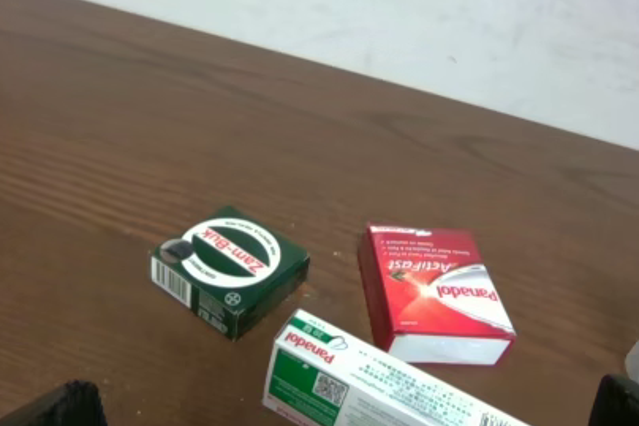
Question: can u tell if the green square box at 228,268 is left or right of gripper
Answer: Left for the green square box at 228,268.

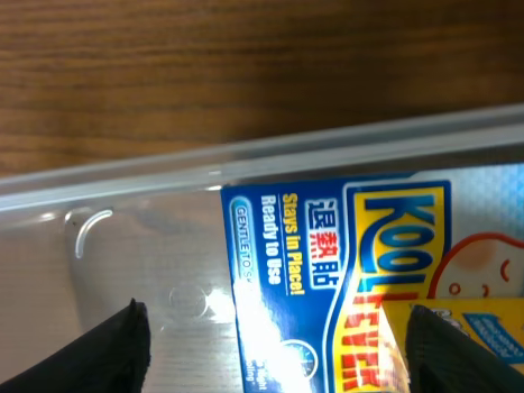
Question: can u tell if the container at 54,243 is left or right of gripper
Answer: Left for the container at 54,243.

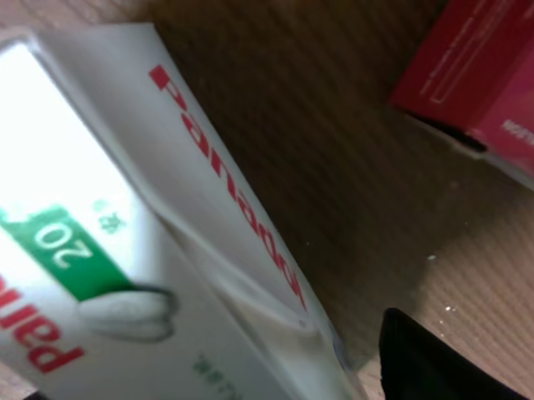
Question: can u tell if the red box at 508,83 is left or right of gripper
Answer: Right for the red box at 508,83.

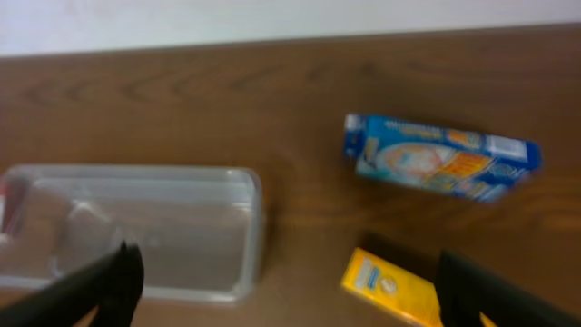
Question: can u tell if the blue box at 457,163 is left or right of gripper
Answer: Right for the blue box at 457,163.

